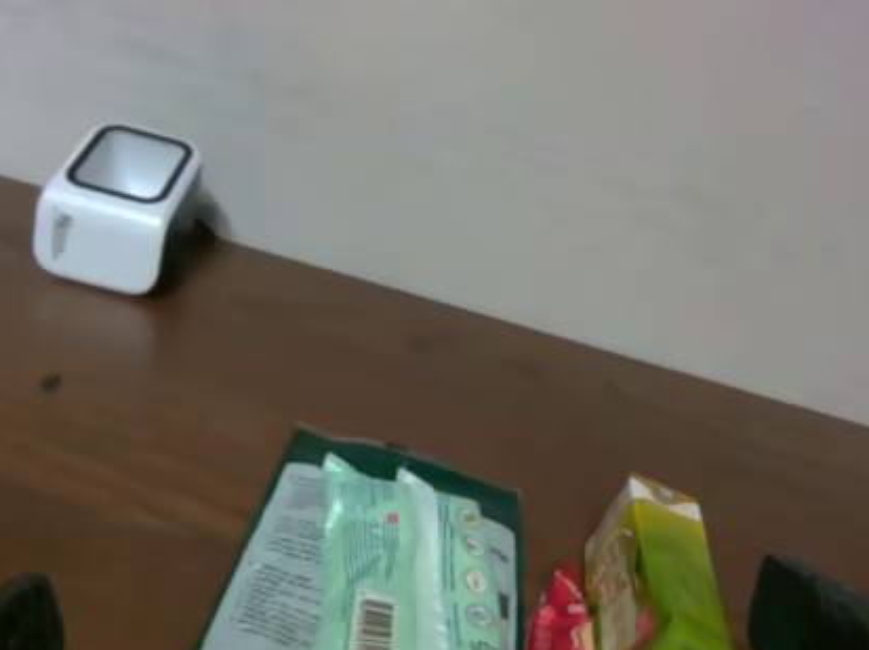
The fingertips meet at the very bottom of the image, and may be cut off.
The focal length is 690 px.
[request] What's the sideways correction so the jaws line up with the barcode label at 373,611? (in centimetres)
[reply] 0.9 centimeters left
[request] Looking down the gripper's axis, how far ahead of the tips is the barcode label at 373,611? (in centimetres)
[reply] approx. 13.0 centimeters
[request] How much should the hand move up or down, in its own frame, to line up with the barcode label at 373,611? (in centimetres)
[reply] 12.1 centimeters down
